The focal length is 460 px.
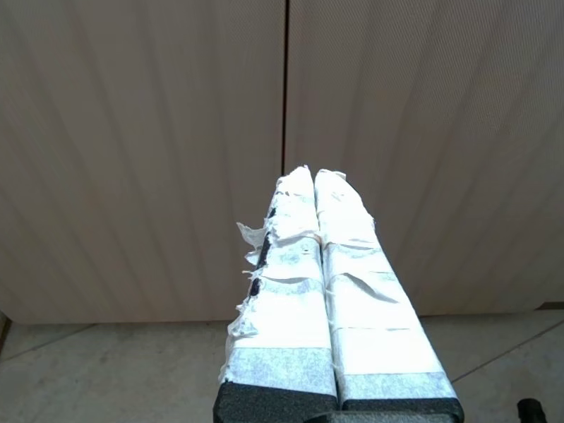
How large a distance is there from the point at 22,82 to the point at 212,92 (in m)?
0.145

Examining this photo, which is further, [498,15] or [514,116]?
[514,116]

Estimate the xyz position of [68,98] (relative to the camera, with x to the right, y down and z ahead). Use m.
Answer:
(-0.169, -0.090, 0.360)

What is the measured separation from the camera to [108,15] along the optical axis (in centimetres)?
30.6

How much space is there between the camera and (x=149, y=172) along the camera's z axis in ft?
1.432

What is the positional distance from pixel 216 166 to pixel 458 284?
42.0 centimetres

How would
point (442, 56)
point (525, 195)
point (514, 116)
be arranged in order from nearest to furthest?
point (442, 56), point (514, 116), point (525, 195)

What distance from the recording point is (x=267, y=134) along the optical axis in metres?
0.403

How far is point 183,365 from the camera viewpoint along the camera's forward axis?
29.20 inches

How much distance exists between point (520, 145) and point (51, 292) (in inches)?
24.04

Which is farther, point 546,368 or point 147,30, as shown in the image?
point 546,368

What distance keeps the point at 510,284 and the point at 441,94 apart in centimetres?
41.2

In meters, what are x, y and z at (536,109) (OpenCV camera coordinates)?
(0.216, -0.086, 0.393)

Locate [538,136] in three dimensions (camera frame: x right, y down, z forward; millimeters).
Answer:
(234, -68, 421)

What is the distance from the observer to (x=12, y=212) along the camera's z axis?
1.585ft

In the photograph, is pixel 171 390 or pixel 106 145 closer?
pixel 106 145

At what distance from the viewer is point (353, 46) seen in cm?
33.5

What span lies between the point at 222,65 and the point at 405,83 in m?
0.144

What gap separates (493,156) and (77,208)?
0.422 m

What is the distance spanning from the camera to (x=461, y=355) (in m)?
0.761

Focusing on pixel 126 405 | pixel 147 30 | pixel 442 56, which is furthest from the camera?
pixel 126 405

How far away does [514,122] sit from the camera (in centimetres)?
40.4

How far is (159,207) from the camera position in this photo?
48.4cm
